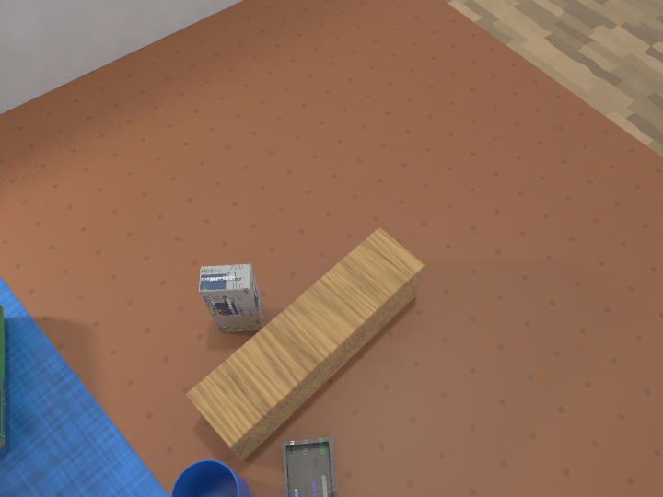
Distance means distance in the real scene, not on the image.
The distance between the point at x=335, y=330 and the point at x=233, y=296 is 8.9 cm.
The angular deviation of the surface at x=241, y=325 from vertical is 0°.
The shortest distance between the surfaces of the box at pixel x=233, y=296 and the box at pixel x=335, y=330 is 2.1 cm.
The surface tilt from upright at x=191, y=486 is 0°.
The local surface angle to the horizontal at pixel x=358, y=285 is 0°.
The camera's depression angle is 60°.
